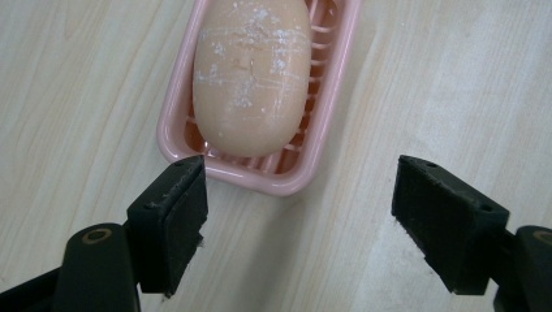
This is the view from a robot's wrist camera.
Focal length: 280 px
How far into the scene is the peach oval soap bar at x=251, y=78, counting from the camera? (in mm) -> 129 millimeters
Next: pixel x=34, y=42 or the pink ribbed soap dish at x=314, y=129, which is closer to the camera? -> The pink ribbed soap dish at x=314, y=129
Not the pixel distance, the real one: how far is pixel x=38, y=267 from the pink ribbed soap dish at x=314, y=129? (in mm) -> 196 millimeters
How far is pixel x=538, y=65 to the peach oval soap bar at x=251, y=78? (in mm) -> 168 millimeters
